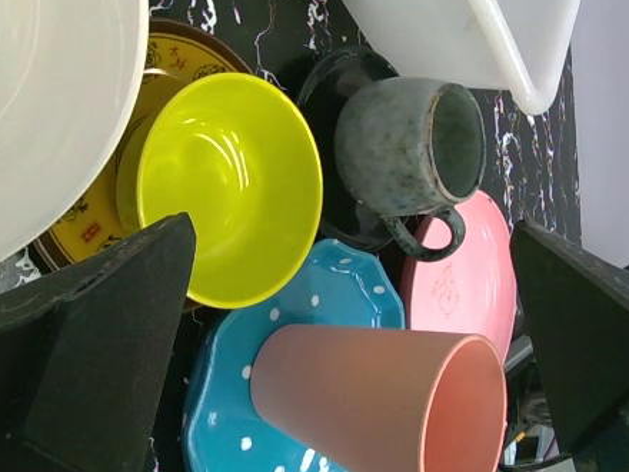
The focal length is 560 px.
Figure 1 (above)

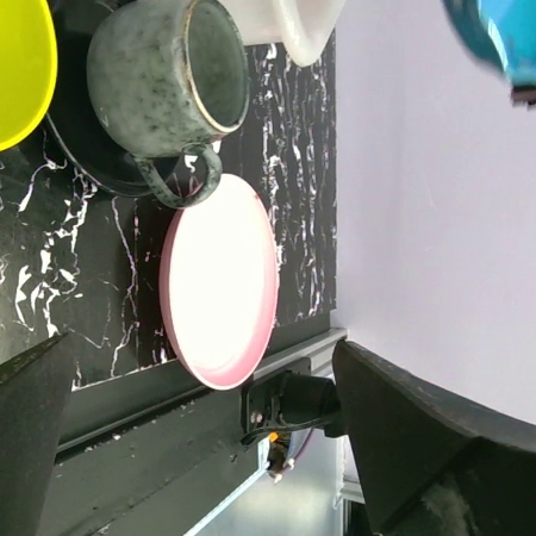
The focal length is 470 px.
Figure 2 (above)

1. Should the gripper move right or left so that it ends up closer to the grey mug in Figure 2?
left
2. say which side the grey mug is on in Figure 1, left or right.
right
